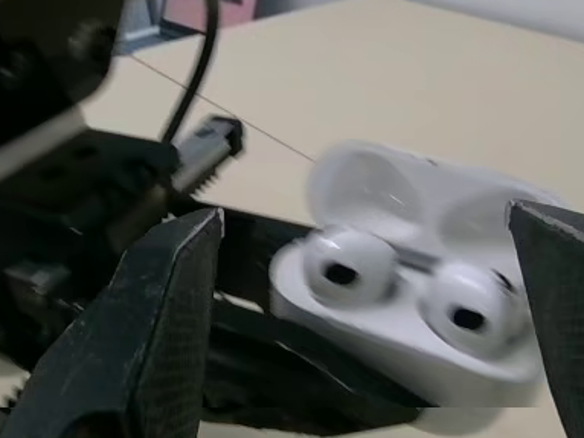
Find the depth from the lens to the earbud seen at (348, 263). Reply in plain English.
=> The earbud seen at (348, 263) sits about 11.4 cm away.
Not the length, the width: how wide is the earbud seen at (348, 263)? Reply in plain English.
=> Best guess: 1.8 cm.
